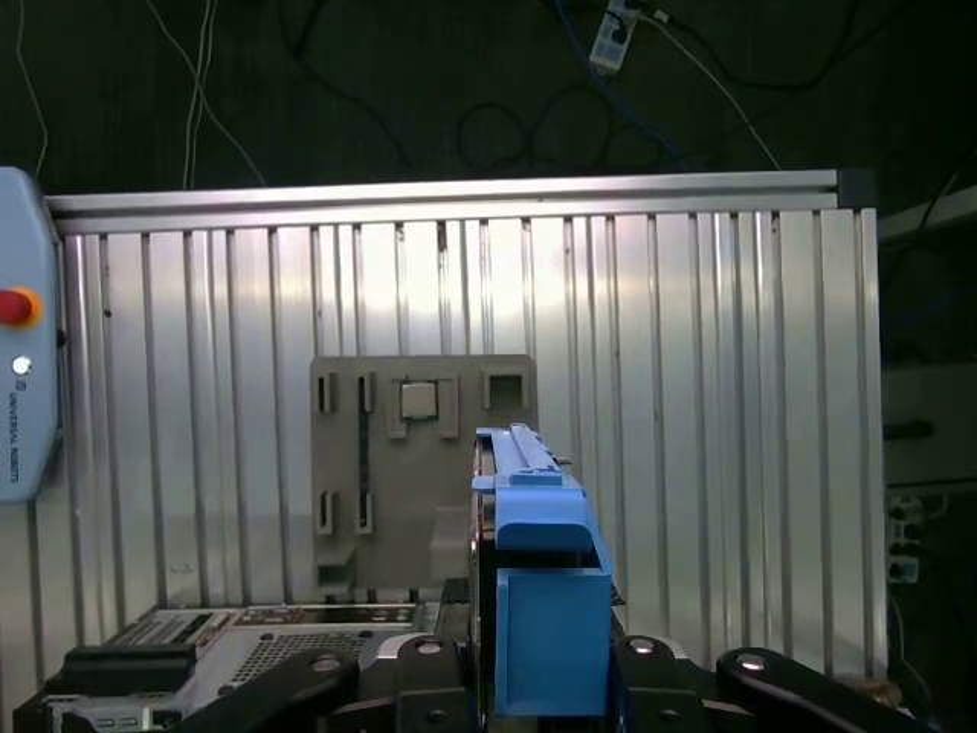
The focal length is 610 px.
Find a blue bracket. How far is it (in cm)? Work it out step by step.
Position in the image: (551, 607)
Edge pixels: (497, 576), (609, 565)
Span in pixels = sqrt((609 - 497)**2 + (576 - 565)**2) = 113 px
Actual span ~ 2.1 cm
Distance = focal length * actual span / span in pixels = 610 * 2.1 / 113 = 11.3 cm
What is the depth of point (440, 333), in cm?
57.2
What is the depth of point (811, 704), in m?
0.10
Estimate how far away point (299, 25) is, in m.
1.40
